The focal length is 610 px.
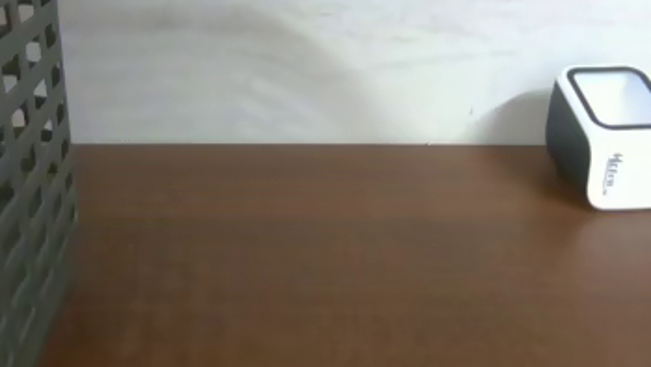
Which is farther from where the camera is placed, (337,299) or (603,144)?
(603,144)

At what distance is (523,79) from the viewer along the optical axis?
0.602 metres

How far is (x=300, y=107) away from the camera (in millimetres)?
619

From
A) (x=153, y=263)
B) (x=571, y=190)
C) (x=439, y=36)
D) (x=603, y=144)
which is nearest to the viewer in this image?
(x=153, y=263)

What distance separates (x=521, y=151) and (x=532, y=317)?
0.268m

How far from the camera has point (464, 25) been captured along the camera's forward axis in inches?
22.86

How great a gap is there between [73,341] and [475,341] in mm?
244

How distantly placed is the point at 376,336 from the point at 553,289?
0.435 feet

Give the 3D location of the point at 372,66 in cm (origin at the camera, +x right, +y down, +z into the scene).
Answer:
(4.6, -11.3, 59.9)

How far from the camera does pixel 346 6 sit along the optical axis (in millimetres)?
574

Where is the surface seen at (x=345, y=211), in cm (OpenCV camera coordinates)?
(1.6, 2.4, 50.6)

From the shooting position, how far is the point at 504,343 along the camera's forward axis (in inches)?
14.15

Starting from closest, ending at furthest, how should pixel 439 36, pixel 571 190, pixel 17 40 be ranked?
pixel 17 40 < pixel 571 190 < pixel 439 36

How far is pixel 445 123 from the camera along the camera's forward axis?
624 millimetres

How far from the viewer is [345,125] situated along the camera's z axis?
627mm

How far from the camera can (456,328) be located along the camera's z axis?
371 mm

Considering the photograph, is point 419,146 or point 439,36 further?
point 419,146

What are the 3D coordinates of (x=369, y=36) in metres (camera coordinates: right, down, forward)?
(0.041, -0.139, 0.586)

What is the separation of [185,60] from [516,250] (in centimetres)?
35.9

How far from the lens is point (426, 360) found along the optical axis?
0.347 m

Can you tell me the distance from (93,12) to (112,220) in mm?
218

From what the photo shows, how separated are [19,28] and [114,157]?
0.320 metres

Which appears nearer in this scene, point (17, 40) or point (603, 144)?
point (17, 40)
